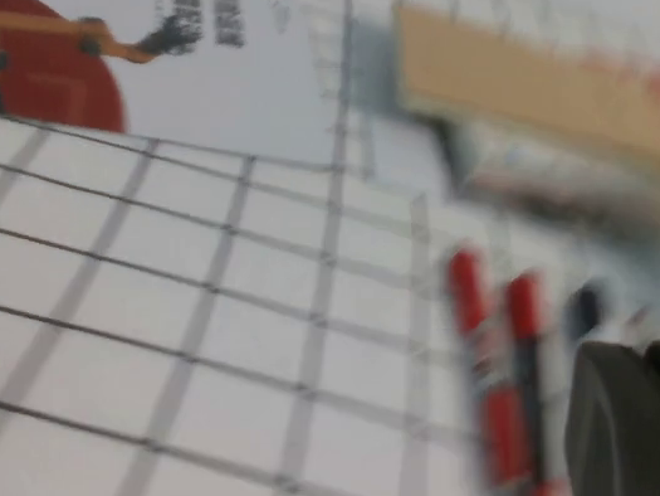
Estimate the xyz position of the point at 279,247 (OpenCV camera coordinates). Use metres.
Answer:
(-0.022, 0.000, 0.340)

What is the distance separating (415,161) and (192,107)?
123mm

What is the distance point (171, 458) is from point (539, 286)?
0.634 feet

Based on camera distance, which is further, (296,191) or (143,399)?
(296,191)

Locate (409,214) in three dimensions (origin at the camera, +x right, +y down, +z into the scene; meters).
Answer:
(0.040, -0.017, 0.384)

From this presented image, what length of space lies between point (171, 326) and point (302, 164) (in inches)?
5.28

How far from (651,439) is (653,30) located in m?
0.755

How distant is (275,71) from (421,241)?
151mm

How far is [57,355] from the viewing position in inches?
10.39

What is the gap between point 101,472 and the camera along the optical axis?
23.5 cm

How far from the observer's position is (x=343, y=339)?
1.014 ft

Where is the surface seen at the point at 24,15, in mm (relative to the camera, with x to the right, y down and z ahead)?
(-170, -129, 429)

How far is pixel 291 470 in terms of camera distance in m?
0.257

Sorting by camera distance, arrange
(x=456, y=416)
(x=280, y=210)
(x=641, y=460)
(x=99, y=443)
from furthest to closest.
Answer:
(x=280, y=210) → (x=456, y=416) → (x=99, y=443) → (x=641, y=460)

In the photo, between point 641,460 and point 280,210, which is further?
point 280,210

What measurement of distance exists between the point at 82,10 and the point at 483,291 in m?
0.287

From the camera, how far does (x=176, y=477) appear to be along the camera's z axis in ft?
0.794

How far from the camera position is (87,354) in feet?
0.878

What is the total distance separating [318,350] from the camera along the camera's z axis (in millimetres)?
301

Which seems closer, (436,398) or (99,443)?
(99,443)

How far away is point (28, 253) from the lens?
297mm

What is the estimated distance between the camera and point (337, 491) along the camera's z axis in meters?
0.256

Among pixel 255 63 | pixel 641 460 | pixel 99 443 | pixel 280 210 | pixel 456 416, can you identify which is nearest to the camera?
pixel 641 460
